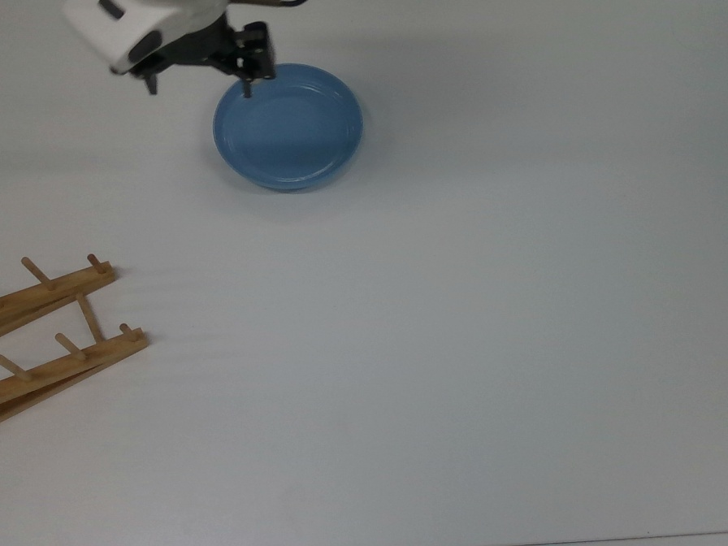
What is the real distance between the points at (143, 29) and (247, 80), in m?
0.182
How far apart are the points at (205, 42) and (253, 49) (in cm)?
5.9
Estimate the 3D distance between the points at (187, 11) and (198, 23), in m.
0.020
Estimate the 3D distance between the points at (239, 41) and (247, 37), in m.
0.008
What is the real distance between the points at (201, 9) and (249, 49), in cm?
11.6
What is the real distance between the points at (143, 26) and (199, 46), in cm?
7.7
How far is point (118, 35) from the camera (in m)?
0.531
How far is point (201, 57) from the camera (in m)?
0.619
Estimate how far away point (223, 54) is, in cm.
66.1
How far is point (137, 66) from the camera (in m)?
0.685
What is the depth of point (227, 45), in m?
0.646
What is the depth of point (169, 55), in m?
0.612
